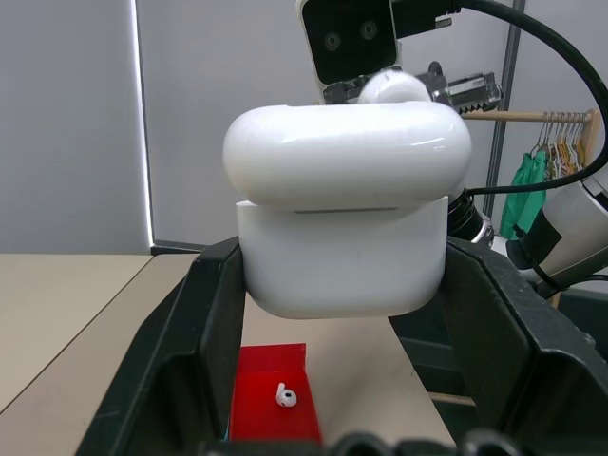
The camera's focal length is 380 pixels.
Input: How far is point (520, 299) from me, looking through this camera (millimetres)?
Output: 65 millimetres.
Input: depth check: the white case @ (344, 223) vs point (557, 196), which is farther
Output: Point (557, 196) is the farther one.
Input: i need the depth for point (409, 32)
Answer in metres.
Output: About 0.186 metres from the camera.
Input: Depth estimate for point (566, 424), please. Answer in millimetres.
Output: Looks like 59 millimetres.
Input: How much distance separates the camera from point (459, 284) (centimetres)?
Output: It's roughly 8.5 centimetres from the lens.
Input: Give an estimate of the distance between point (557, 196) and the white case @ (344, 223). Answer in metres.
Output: Around 0.303 metres.
